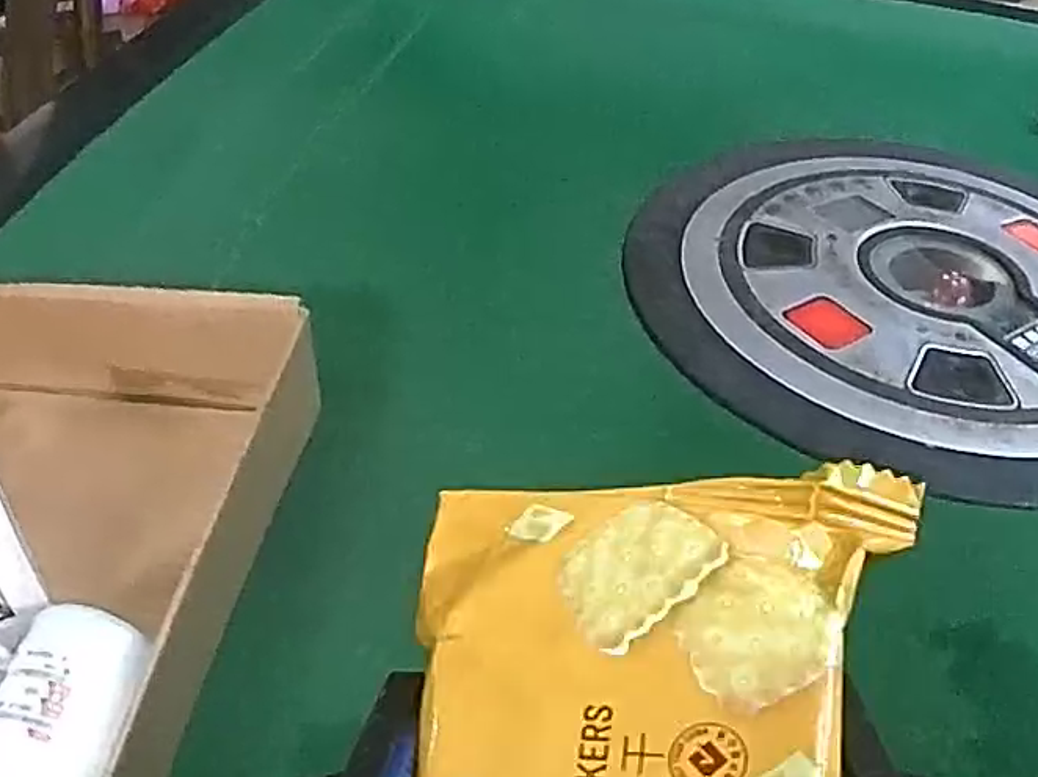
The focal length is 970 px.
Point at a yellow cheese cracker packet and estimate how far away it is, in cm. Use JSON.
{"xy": [627, 752], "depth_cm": 9.8}
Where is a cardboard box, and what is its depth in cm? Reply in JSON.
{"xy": [140, 420], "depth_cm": 26.4}
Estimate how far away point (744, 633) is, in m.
0.105
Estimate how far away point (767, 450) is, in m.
0.268
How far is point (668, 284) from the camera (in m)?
0.327
